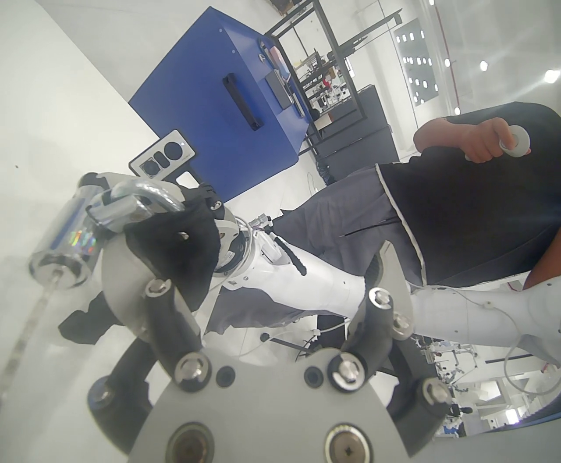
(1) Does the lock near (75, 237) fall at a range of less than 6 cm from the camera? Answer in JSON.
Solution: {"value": false}
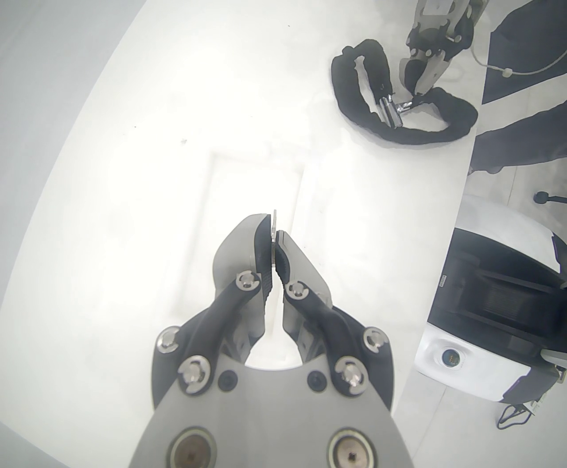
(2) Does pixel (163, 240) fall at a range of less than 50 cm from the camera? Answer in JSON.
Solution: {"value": true}
